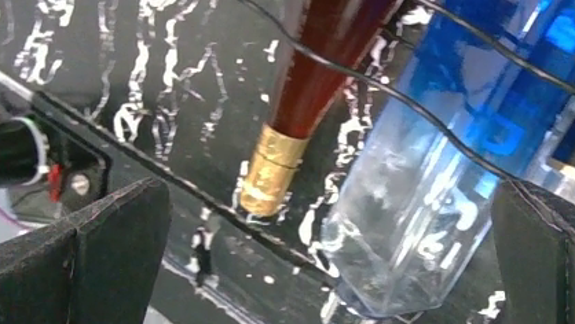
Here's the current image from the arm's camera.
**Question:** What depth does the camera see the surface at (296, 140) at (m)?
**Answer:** About 0.364 metres

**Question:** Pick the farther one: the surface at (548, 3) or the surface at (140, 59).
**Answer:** The surface at (140, 59)

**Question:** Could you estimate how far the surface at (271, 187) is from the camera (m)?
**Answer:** About 0.380 metres

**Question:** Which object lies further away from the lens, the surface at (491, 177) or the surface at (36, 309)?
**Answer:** The surface at (491, 177)

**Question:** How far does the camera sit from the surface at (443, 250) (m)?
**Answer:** About 0.289 metres

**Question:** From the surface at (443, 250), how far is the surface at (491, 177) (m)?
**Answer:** About 0.044 metres

